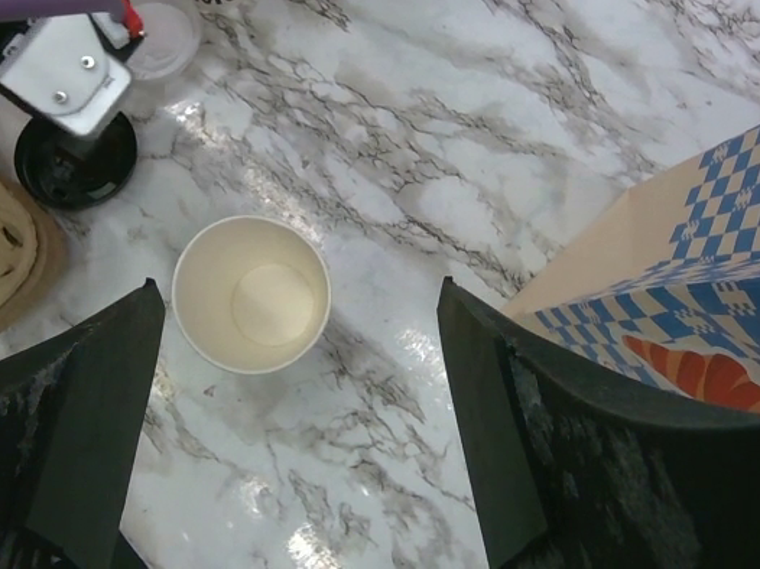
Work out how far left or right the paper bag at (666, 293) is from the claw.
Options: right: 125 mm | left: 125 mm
right: 125 mm
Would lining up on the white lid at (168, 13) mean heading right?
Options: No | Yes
No
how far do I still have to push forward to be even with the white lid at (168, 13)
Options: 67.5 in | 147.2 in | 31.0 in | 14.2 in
14.2 in
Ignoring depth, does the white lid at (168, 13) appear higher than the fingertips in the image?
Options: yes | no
yes
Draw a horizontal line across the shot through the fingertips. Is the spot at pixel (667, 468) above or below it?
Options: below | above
below
